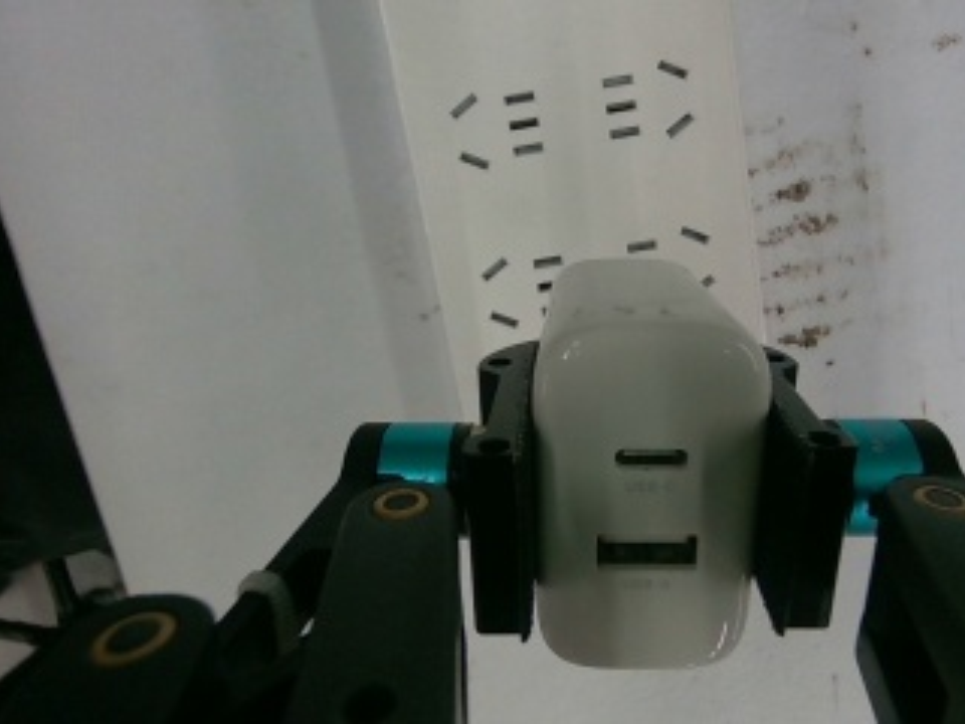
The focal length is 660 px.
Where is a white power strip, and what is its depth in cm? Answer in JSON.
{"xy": [571, 98], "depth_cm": 16.7}
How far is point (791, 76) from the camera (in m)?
0.193
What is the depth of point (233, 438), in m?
0.215
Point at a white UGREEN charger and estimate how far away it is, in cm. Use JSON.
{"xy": [649, 372], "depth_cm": 8.1}
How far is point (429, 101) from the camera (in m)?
0.167
